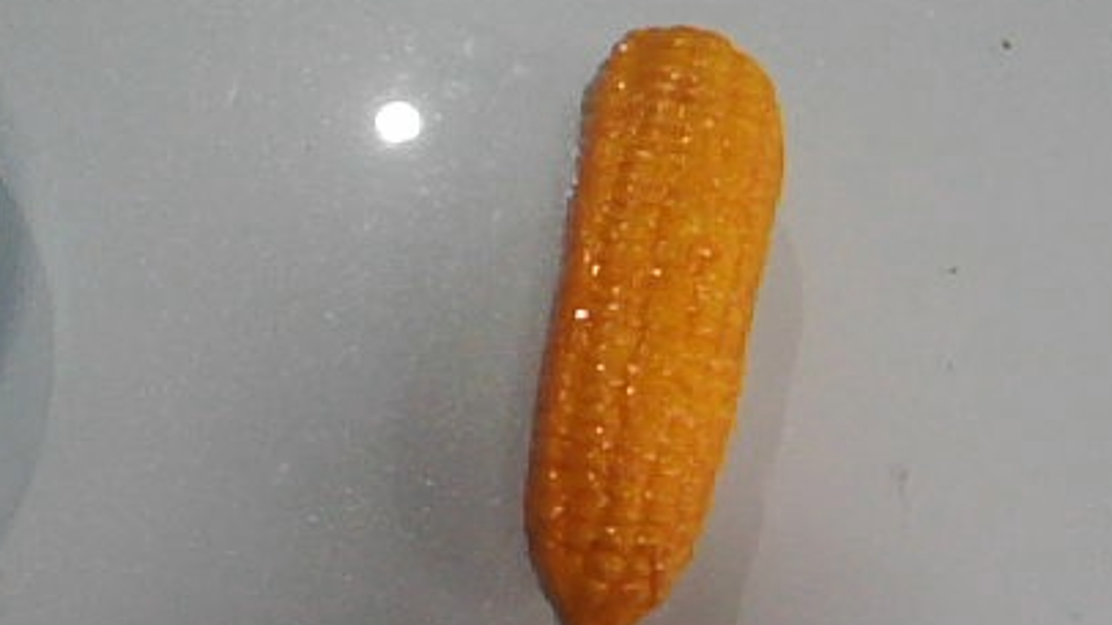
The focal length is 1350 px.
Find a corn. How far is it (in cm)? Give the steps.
Position in the image: (672, 204)
Edges: (552, 323), (744, 353)
Size in pixels = sqrt((744 - 552)^2 + (353 - 323)^2) = 194 px
Physical size ≈ 4.0 cm
Depth = focal length * physical size / size in pixels = 1350 * 4.0 / 194 = 27.8 cm
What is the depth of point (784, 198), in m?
0.32
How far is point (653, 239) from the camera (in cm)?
27.4
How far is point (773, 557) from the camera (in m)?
0.30
